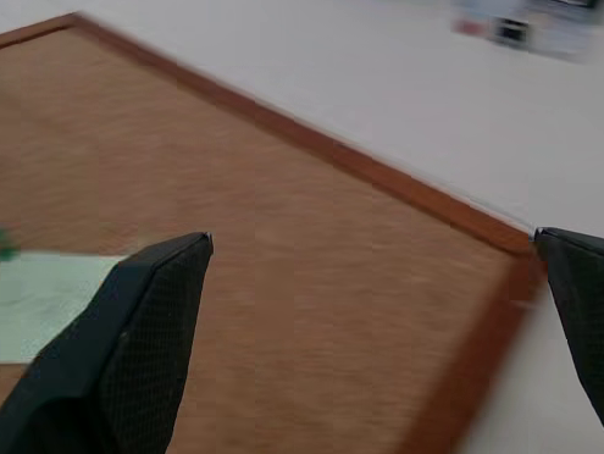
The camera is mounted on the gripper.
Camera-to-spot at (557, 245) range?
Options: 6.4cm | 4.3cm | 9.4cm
9.4cm
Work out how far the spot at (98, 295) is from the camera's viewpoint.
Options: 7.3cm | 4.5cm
7.3cm
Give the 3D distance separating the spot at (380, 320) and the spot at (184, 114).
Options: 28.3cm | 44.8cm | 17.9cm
17.9cm
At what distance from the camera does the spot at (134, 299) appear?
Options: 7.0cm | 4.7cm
7.0cm
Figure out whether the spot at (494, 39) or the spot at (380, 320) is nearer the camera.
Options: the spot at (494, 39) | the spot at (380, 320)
the spot at (380, 320)
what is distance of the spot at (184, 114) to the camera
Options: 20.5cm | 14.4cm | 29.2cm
29.2cm
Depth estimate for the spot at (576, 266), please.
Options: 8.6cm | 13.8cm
8.6cm
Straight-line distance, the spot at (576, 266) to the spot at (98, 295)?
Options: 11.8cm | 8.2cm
8.2cm
